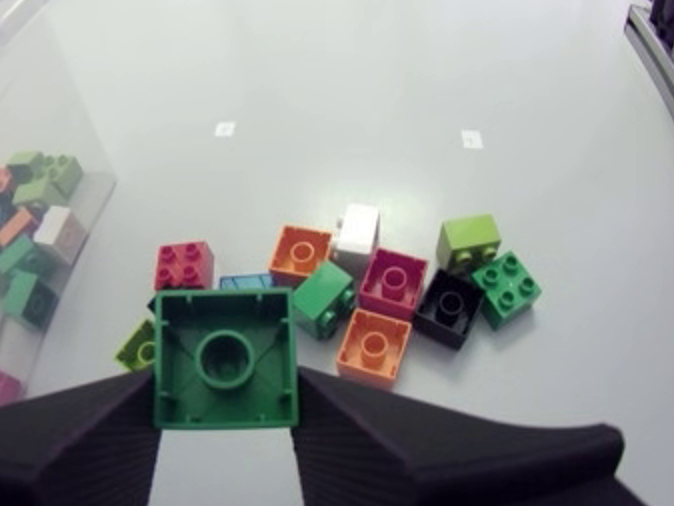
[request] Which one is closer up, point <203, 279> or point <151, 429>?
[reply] point <151, 429>
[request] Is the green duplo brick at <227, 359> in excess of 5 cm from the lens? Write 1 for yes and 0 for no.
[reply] 1
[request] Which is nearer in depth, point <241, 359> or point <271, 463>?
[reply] point <241, 359>
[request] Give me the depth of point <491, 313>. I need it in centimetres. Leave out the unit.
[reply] 24.7
